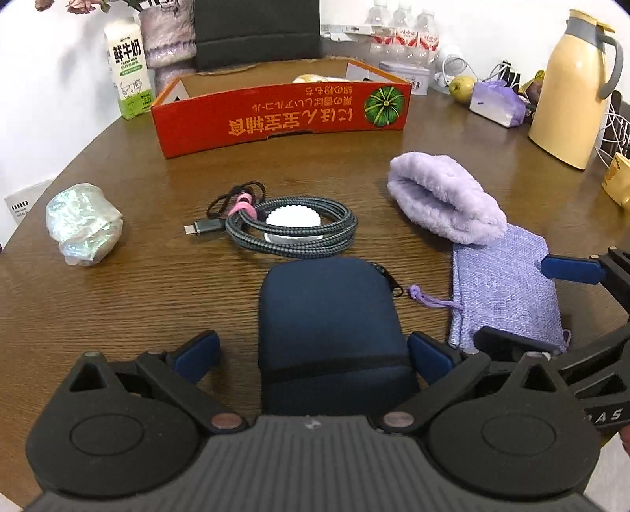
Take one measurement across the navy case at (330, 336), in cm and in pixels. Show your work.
Real size ~ 6.7 cm
Opposite edges: (258, 341), (402, 332)
Size in pixels = sqrt((402 - 258)**2 + (341 - 332)**2) = 144 px
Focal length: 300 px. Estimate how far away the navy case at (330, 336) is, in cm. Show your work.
Distance from the camera = focal length * real size / size in pixels = 300 * 6.7 / 144 = 14.0 cm
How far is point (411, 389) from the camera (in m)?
0.113
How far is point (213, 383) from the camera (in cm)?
13.9
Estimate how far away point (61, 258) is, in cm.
20.2
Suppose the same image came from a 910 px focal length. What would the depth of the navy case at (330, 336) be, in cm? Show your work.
Distance from the camera = focal length * real size / size in pixels = 910 * 6.7 / 144 = 42.3 cm
